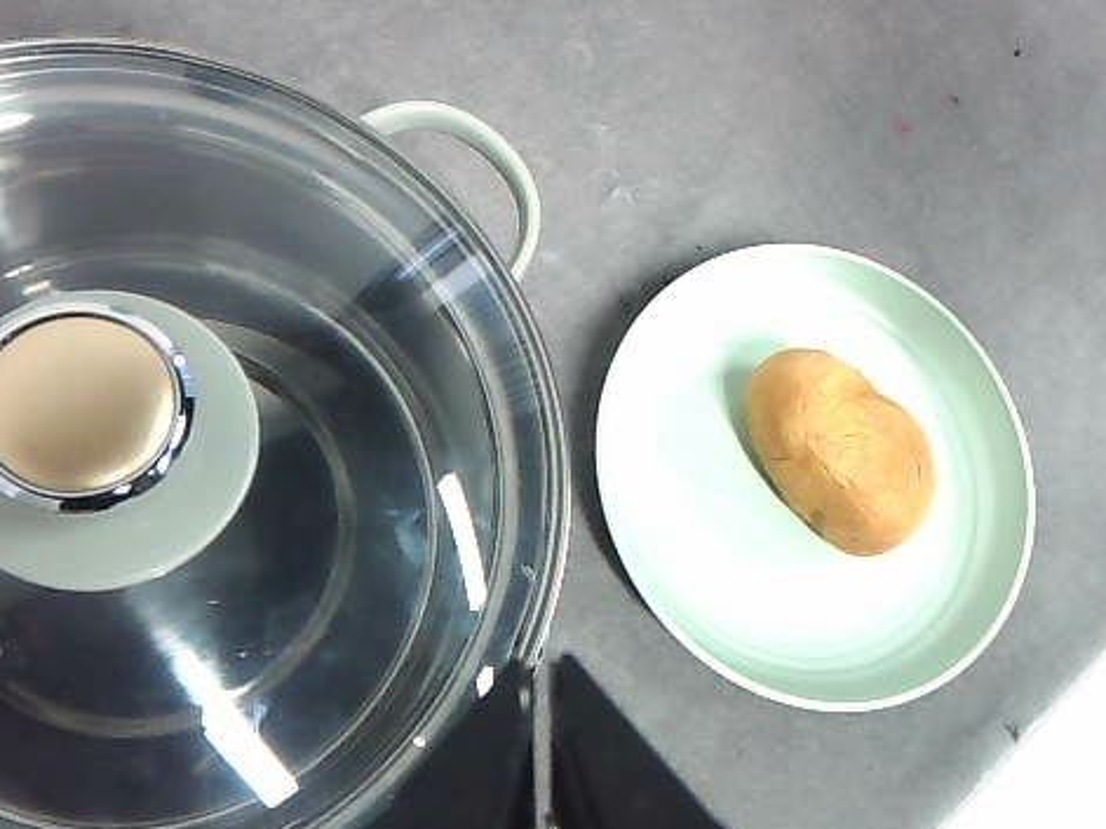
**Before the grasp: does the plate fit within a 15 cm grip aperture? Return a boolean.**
false

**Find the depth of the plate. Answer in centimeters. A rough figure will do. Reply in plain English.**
It's roughly 46 cm from the lens.

